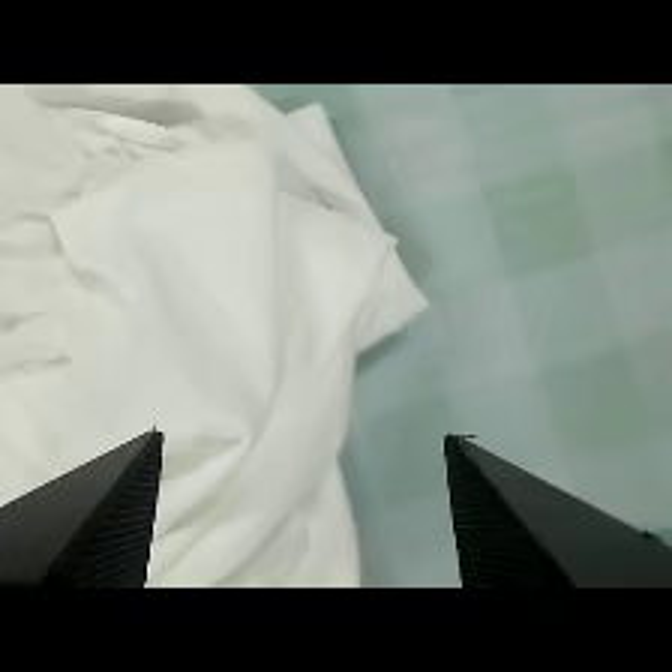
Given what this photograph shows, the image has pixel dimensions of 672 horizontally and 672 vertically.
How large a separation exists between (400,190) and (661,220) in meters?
0.110

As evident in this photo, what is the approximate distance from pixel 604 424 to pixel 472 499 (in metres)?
0.223

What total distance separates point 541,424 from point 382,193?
0.388ft

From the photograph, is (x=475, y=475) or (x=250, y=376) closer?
(x=475, y=475)

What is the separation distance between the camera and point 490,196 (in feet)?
0.990

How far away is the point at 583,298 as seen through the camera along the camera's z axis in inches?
11.93

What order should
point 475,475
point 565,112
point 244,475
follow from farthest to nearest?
1. point 565,112
2. point 244,475
3. point 475,475

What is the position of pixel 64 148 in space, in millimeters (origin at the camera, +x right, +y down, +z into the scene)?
(-105, -84, 303)

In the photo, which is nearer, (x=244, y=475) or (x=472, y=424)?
(x=244, y=475)

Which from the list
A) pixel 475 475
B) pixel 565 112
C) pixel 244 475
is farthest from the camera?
pixel 565 112

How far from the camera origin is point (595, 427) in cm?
30.5

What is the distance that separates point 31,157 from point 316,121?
121mm

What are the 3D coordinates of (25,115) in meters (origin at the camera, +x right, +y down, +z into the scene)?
(-0.121, -0.098, 0.303)

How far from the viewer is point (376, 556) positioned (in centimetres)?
30.7

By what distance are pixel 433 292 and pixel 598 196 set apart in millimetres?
80

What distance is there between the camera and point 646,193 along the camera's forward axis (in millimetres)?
302

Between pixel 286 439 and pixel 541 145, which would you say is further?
pixel 541 145

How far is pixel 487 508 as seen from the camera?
0.324 ft

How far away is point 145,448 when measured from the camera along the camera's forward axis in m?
0.109

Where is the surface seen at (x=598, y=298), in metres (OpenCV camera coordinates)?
(0.120, -0.021, 0.303)

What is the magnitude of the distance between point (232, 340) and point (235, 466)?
0.135 ft

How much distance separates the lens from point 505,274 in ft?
0.993

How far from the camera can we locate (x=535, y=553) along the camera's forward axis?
0.082 metres
